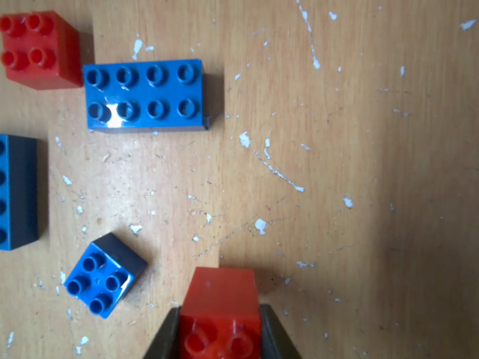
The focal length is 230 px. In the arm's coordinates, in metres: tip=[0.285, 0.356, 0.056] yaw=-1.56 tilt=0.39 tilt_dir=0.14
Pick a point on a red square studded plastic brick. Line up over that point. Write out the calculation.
Red square studded plastic brick: at (218, 343)
Spot straight below the gripper: (214, 318)
Offset right in the image ≈ 0.002 m
Offset up in the image ≈ -0.002 m
Image right, in the arm's axes = (cos(yaw), sin(yaw)) = (cos(-1.56), sin(-1.56)) = (0.011, -1.000)
Image up, in the arm's axes = (-sin(yaw), cos(yaw)) = (1.000, 0.011)
Move = offset right × image right + offset up × image up = 0.002 × (0.011, -1.000) + (-0.002) × (1.000, 0.011) = (-0.002, -0.002) m
New position = tip + move = (0.285, 0.356) + (-0.002, -0.002) = (0.283, 0.354) m
Distance to move = √((-0.002)² + (-0.002)²) = 0.003 m
Already lined up (within 0.02 m)? 0.003 < 0.02, so yes
